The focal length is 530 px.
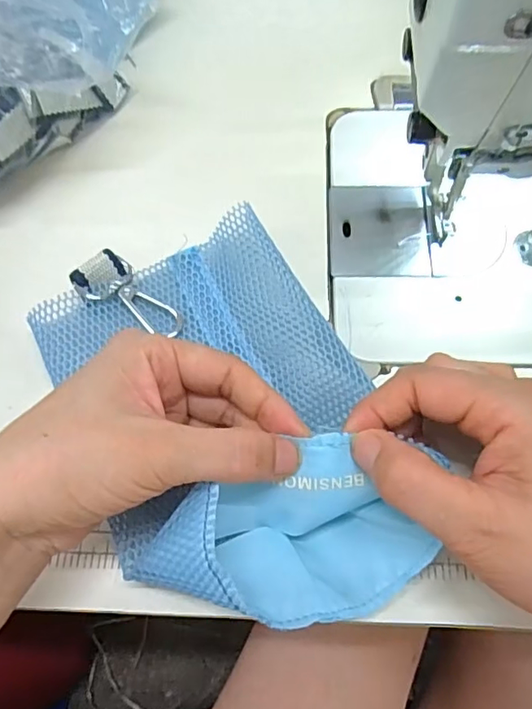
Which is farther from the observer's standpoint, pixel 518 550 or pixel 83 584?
pixel 83 584

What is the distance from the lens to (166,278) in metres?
0.289

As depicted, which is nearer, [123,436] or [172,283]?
[123,436]

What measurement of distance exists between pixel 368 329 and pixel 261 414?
0.093m

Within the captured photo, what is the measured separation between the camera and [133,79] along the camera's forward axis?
1.185ft

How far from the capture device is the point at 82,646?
0.839 m

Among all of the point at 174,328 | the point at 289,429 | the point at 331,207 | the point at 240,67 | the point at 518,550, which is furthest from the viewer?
the point at 240,67

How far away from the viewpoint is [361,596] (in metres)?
0.220

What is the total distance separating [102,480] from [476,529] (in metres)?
0.130

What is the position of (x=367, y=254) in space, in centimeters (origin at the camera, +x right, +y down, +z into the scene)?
(5.8, -5.7, 30.3)

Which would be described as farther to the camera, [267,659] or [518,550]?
[267,659]

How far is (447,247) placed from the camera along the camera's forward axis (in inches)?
11.88

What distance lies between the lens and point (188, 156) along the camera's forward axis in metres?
0.349

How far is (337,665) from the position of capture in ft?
1.089

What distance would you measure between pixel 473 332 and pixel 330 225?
10.2 cm

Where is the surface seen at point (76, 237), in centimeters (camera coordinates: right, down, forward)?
(-12.0, -7.4, 33.2)

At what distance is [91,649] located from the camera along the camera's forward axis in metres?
0.850

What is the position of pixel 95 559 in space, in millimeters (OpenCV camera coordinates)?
(-78, 94, 241)

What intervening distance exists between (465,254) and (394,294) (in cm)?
4.9

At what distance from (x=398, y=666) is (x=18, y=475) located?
301 mm

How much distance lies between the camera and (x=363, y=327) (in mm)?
285

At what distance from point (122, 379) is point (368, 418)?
0.331ft

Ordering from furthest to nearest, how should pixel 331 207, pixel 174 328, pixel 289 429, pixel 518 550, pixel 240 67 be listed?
pixel 240 67, pixel 331 207, pixel 174 328, pixel 289 429, pixel 518 550
